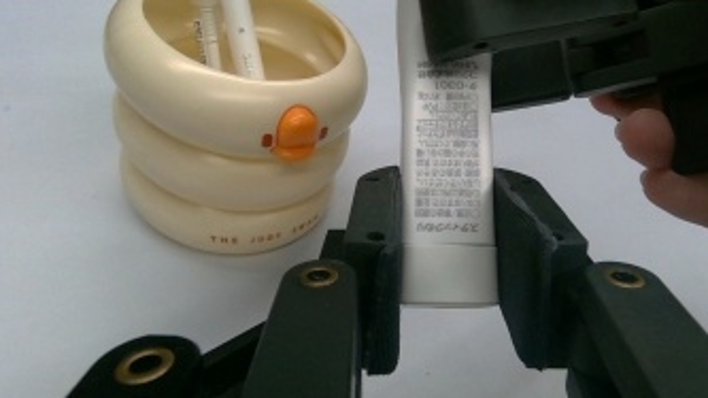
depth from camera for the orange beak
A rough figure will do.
167 millimeters
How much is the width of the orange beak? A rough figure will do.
15 millimeters
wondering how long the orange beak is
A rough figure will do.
20 millimeters
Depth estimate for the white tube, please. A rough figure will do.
94 millimeters
